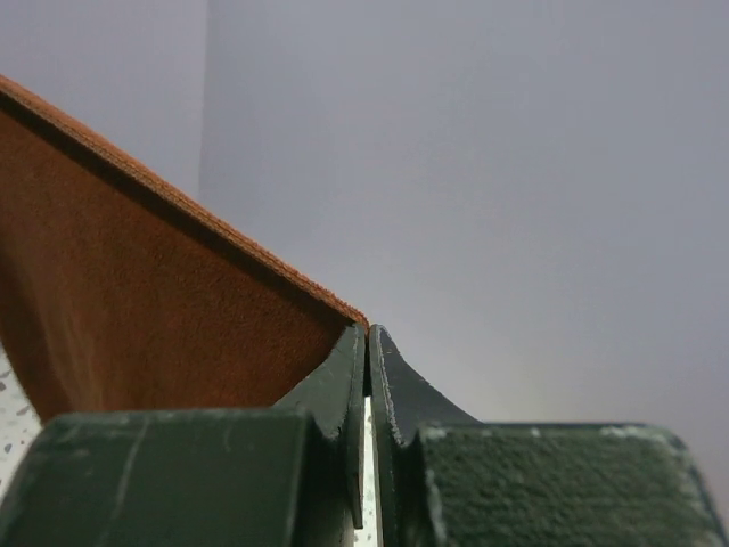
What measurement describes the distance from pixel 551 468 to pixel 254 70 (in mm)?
967

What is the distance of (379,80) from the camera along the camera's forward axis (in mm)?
736

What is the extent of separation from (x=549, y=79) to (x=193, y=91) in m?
0.714

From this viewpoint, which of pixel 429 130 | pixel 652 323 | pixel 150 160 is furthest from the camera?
pixel 150 160

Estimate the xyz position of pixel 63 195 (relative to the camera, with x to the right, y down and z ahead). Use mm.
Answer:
(-151, -41, 216)

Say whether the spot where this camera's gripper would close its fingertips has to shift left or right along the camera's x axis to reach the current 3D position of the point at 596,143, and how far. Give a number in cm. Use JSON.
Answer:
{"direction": "right", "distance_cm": 30.4}

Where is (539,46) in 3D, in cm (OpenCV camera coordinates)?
(22.4, -31.7, 60.0)

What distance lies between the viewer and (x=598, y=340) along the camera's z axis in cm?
69.0

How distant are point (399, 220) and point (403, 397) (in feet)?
2.409

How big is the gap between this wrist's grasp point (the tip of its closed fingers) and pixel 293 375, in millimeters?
45

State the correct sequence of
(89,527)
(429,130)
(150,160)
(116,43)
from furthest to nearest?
1. (150,160)
2. (116,43)
3. (429,130)
4. (89,527)

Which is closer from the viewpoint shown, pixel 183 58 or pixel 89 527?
pixel 89 527

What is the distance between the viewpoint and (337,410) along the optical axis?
79mm

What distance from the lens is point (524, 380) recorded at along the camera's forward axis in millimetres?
783

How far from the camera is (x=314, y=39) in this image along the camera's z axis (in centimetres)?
77.4

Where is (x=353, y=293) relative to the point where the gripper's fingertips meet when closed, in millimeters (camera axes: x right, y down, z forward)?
(-40, 9, 778)

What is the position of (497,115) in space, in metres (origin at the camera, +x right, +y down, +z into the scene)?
(0.182, -0.243, 0.658)

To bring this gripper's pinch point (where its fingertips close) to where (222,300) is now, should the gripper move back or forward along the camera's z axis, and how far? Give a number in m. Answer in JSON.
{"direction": "forward", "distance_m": 0.031}

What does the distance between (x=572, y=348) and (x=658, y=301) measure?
0.147 m

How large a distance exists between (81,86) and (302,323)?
0.830 m

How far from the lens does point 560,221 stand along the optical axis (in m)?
0.660

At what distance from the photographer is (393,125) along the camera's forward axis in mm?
751

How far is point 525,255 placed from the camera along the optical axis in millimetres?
706

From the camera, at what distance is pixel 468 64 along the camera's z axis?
655 mm

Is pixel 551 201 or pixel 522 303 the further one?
pixel 522 303

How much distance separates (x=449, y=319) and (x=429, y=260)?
0.380 feet

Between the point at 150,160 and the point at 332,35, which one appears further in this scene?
the point at 150,160
